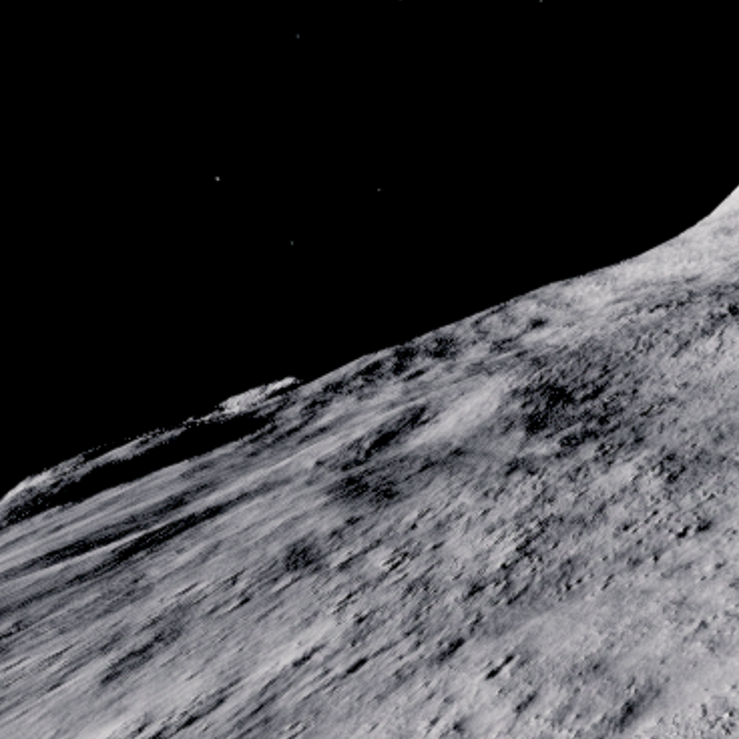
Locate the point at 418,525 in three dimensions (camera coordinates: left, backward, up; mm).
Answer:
(-2426, -29593, -6733)

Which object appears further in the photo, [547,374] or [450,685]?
[547,374]

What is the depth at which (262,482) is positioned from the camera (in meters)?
71.5

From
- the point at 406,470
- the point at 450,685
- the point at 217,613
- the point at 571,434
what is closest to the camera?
the point at 450,685

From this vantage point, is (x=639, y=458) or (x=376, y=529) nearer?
(x=639, y=458)

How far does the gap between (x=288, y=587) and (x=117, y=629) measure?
34.3 ft

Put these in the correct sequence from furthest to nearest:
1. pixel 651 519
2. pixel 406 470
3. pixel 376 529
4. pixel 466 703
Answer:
1. pixel 406 470
2. pixel 376 529
3. pixel 651 519
4. pixel 466 703

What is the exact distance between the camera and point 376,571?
81.9 ft

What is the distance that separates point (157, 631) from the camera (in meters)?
30.3

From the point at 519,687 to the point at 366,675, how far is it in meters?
5.27

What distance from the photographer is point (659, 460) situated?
23.9 metres

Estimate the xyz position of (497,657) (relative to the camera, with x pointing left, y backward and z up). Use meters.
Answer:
(-2.41, -12.19, -5.13)

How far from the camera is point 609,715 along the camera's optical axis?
8.01 m

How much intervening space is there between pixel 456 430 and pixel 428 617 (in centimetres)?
3800

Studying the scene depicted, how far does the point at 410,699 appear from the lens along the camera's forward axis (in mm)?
12069

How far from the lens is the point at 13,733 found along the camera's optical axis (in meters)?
24.4

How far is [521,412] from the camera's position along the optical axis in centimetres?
5071

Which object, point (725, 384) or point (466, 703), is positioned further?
point (725, 384)

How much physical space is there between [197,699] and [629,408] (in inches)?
1139

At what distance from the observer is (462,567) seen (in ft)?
67.8

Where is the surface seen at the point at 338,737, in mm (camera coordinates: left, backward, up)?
(369, -11890, -6052)

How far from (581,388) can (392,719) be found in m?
42.7

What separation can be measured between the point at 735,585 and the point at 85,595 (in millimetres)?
44348
